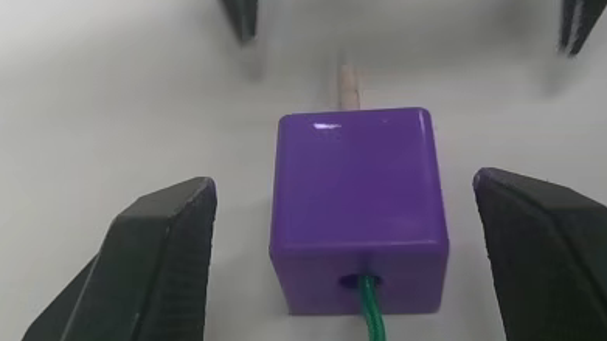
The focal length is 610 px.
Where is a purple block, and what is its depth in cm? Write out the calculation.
Location: (359, 196)
Edges: (273, 213), (443, 210)
Size in pixels = √((443 − 273)² + (213 − 210)²) = 170 px
Real size ≈ 2.8 cm
Depth = focal length × real size ÷ size in pixels = 610 × 2.8 ÷ 170 = 10.0 cm
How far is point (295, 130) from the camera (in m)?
0.111
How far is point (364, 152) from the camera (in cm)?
10.6
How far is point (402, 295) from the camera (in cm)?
10.6
